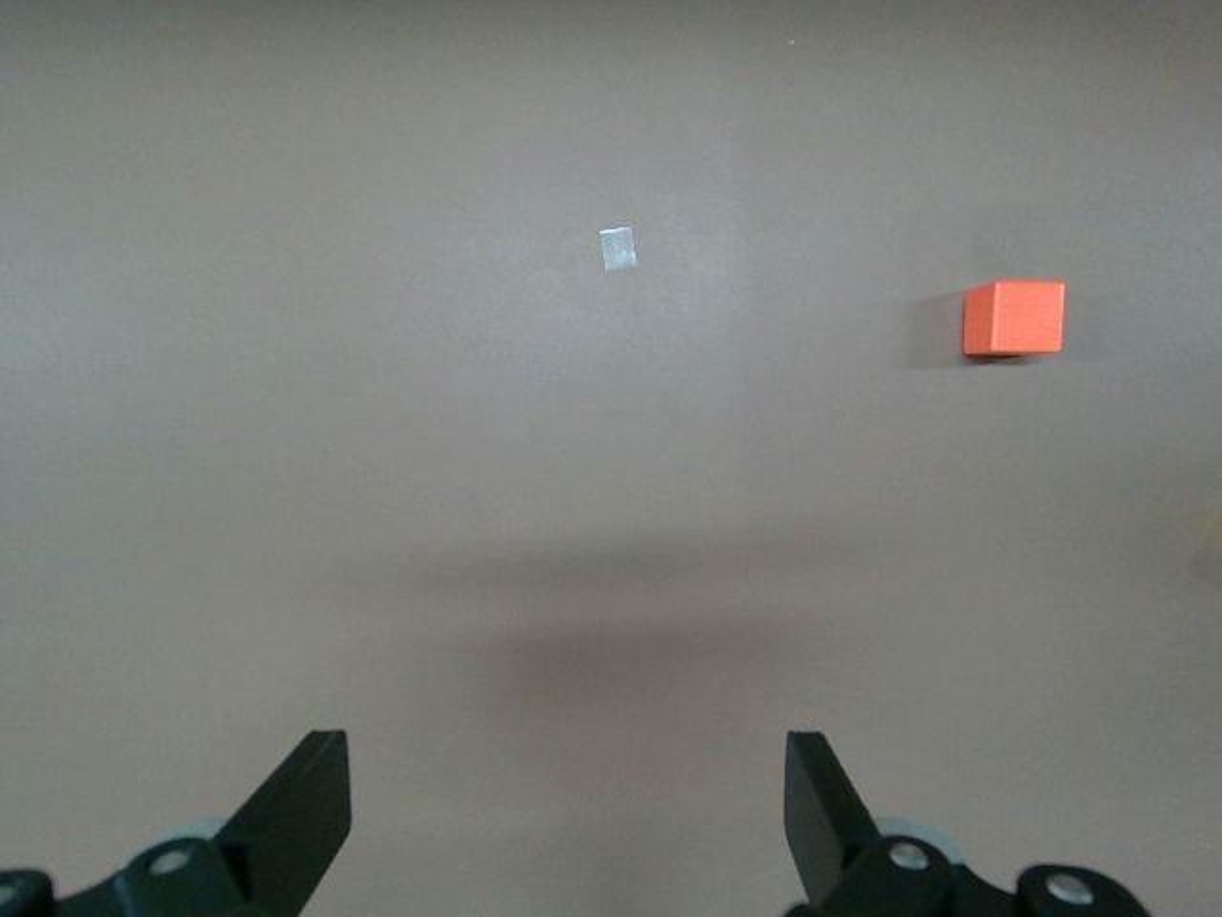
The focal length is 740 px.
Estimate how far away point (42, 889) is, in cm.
9.7
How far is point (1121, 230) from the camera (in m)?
0.547
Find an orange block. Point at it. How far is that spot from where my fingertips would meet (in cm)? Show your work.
Where the fingertips would meet: pixel (570, 746), depth ~ 16.4 cm
Orange block: pixel (1012, 316), depth ~ 51.0 cm
Ahead = object depth - fingertip depth = 51.0 - 16.4 = 34.6 cm
Right of the fingertips ~ 28.5 cm
Down from the fingertips ~ -16.7 cm
Straight-line distance = sqrt(ahead**2 + right**2 + down**2) = sqrt(34.6**2 + 28.5**2 + (-16.7)**2) = 47.8 cm
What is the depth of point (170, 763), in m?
0.607
